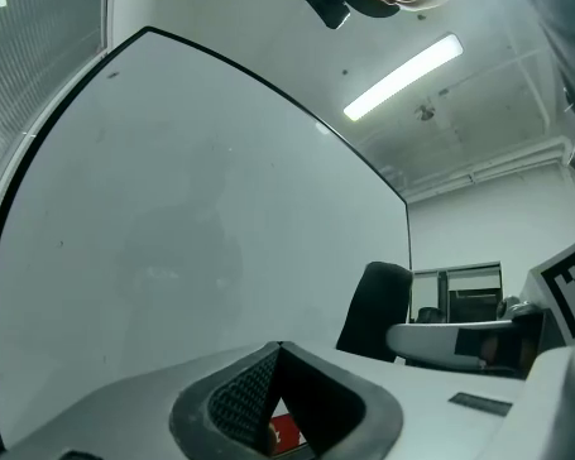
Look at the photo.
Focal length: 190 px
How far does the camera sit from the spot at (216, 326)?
~245mm
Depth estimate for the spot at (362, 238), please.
~521mm
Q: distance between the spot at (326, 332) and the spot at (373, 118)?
~2506mm
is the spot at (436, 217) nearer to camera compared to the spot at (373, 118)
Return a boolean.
False
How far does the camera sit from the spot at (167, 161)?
~260mm
